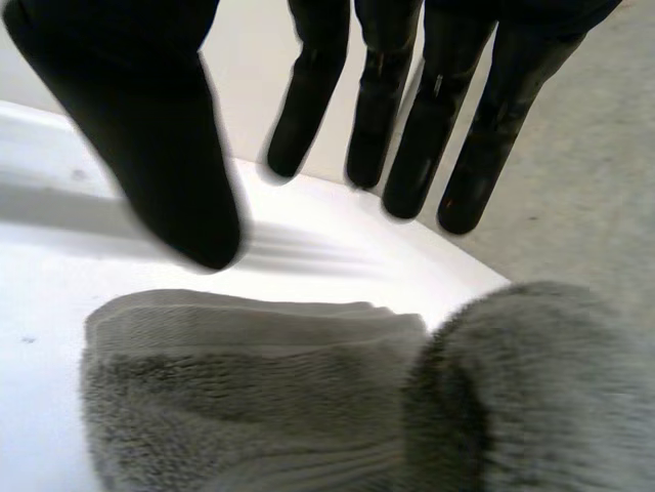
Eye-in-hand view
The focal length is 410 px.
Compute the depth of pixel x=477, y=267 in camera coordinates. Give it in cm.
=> 63.2
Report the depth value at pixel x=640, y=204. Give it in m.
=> 0.505
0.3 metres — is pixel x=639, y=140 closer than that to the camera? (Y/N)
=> N
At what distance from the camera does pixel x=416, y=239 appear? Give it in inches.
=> 25.6
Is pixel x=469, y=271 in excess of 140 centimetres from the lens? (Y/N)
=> N
